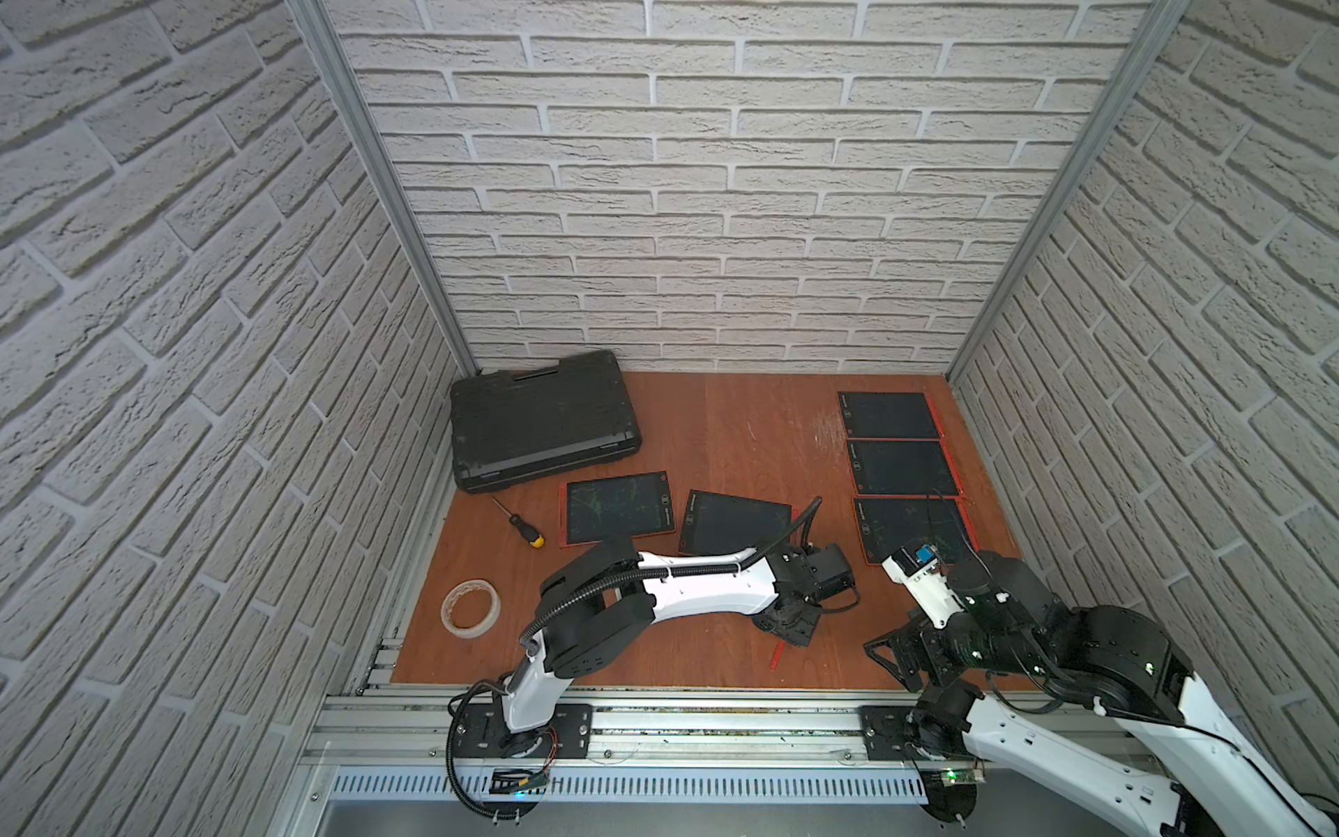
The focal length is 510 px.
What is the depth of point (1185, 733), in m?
0.401
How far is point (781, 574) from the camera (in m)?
0.607
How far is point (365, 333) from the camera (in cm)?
86.0
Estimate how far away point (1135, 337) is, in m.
0.762
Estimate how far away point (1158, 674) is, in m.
0.411
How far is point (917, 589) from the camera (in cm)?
58.3
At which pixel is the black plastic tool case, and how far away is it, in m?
(577, 411), 1.078 m
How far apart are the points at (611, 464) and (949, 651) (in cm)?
69.9
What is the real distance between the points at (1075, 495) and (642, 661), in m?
0.796
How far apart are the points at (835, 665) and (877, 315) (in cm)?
74.6
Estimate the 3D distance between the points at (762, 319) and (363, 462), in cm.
83.6
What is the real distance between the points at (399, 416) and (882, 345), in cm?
105.6
